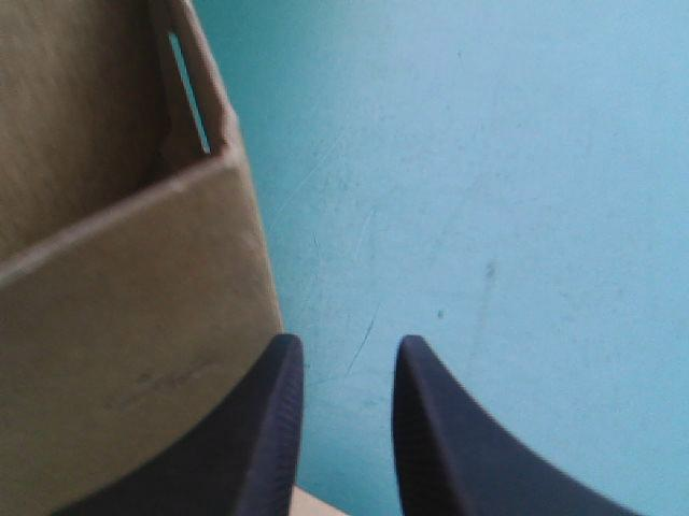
1. camera to point [407, 374] distance pls
A: 3 cm
B: 5 cm
C: 10 cm
C
2. Point [230, 30] is how far from the camera?
A: 98 cm
B: 35 cm
C: 58 cm
D: 165 cm
B
3. Depth of point [300, 226] from the viewer?
A: 15 cm
B: 29 cm
C: 4 cm
D: 7 cm
B
